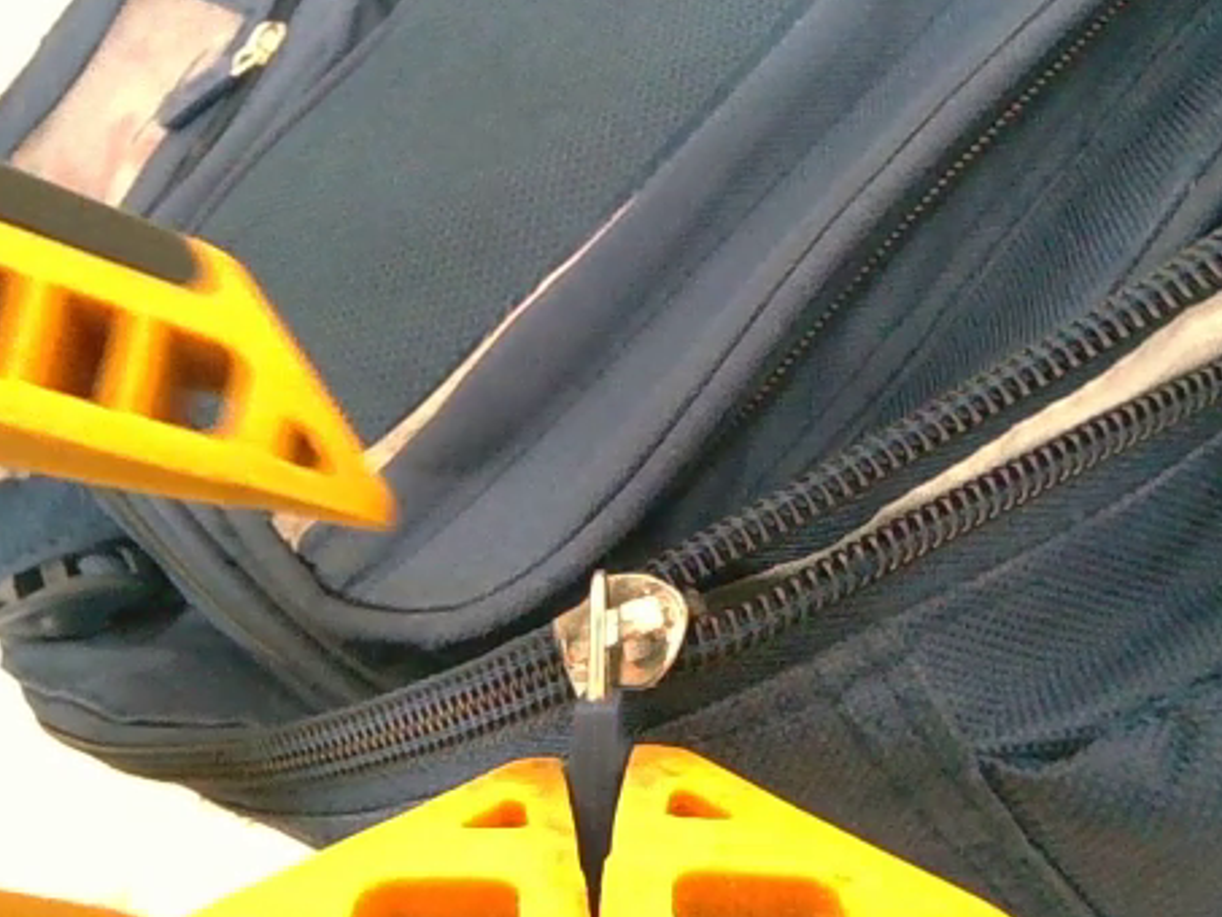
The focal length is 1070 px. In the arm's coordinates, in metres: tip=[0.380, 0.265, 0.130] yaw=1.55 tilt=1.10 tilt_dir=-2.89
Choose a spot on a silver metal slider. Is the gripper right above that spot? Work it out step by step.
Silver metal slider: at (627, 632)
Where the gripper would land: (723, 863)
Gap right in the picture ≈ 0.003 m
Gap up in the picture ≈ 0.016 m
Picture right, in the arm's axes = (cos(yaw), sin(yaw)) = (cos(1.55), sin(1.55)) = (0.021, 1.000)
Picture up, in the arm's axes = (-sin(yaw), cos(yaw)) = (-1.000, 0.021)
Move = gap right × picture right + gap up × picture up = 0.003 × (0.021, 1.000) + 0.016 × (-1.000, 0.021) = (-0.016, 0.003) m
New position = tip + move = (0.380, 0.265) + (-0.016, 0.003) = (0.364, 0.268) m
Distance to move = √((-0.016)² + 0.003²) = 0.016 m
Lined up (within 0.02 m)? 0.016 < 0.02, so yes
